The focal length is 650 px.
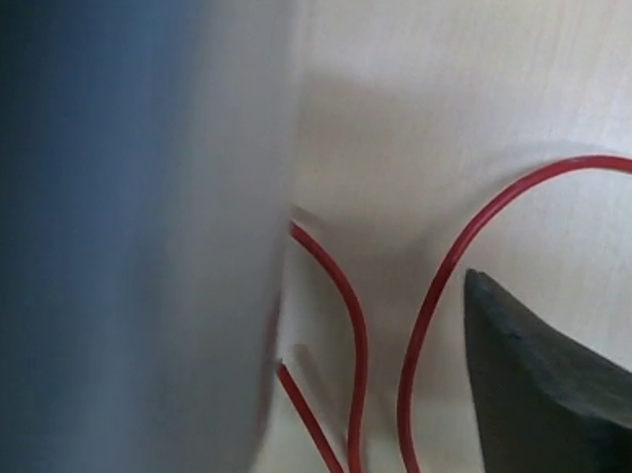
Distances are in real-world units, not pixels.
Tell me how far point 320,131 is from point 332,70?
16 mm

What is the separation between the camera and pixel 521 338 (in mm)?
99

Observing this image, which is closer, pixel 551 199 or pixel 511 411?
pixel 511 411

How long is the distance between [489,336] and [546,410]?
3.8cm

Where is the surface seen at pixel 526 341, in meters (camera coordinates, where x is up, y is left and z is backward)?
(-0.016, -0.032, -0.097)

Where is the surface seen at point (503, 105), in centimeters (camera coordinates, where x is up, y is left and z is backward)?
(3.4, -4.9, -16.2)

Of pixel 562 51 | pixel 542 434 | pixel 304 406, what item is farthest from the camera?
pixel 304 406

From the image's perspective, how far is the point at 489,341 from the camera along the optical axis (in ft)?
0.365

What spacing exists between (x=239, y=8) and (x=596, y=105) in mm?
96

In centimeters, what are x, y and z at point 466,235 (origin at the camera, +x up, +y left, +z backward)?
(0.0, -3.9, -16.5)

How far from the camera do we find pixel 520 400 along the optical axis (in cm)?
8.7

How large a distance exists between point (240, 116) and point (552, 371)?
0.364 feet

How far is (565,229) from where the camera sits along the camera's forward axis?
162 mm

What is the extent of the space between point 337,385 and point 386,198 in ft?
0.174

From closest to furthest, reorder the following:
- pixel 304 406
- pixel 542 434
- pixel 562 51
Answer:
pixel 542 434, pixel 562 51, pixel 304 406

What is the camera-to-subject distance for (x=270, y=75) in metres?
0.173

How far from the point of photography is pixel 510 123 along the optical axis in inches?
6.39

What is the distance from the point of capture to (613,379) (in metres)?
0.082

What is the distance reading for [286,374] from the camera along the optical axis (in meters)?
0.180

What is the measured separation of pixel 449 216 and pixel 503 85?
0.120 ft

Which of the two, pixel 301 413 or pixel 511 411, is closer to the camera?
pixel 511 411

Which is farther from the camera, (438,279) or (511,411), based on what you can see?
(438,279)

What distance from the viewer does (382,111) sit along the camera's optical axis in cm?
16.8
